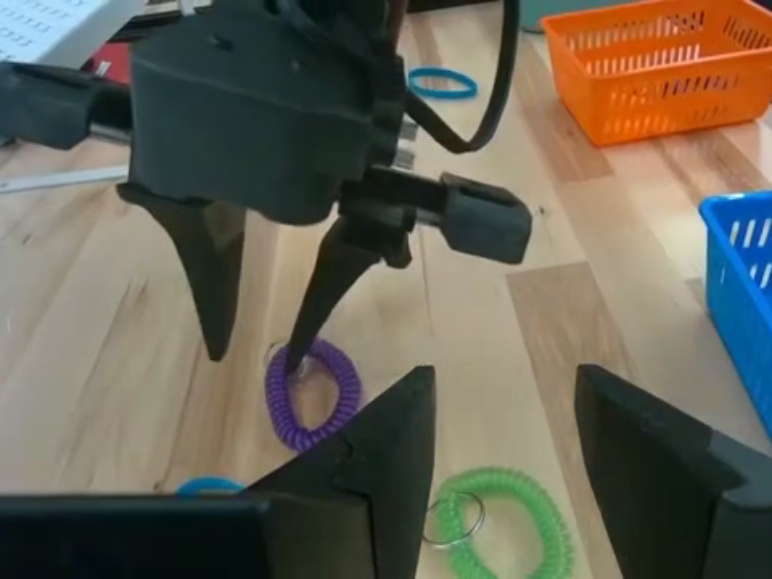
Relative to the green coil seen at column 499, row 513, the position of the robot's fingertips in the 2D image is higher.
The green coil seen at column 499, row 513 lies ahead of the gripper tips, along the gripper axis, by 6.0 centimetres.
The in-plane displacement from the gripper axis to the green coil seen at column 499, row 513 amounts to 0.3 centimetres right and 8.9 centimetres down.
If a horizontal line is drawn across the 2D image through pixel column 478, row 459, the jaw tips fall above it.
